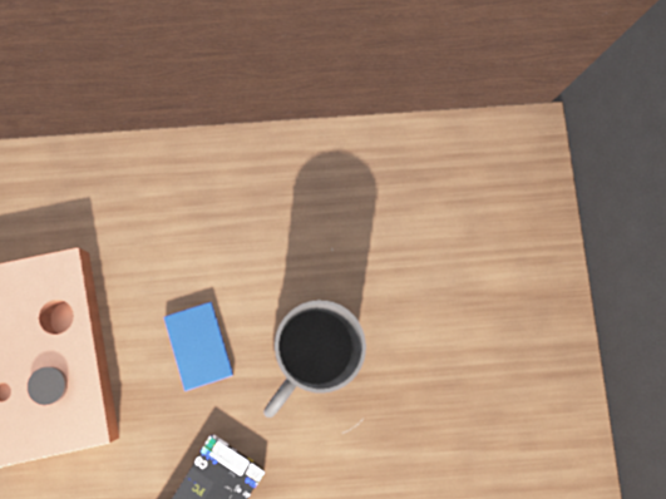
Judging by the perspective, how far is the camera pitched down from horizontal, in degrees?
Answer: Approx. 81 deg
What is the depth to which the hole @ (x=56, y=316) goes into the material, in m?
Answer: Approx. 0.032 m
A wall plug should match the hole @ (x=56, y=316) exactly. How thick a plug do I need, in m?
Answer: Approx. 0.032 m
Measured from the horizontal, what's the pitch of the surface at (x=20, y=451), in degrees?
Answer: Approx. 0 deg
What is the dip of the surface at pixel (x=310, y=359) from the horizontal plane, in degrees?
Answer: Approx. 0 deg
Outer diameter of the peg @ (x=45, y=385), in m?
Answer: Approx. 0.033 m
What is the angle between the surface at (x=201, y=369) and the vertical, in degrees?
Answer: Approx. 90 deg
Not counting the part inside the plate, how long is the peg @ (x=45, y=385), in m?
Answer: Approx. 0.009 m
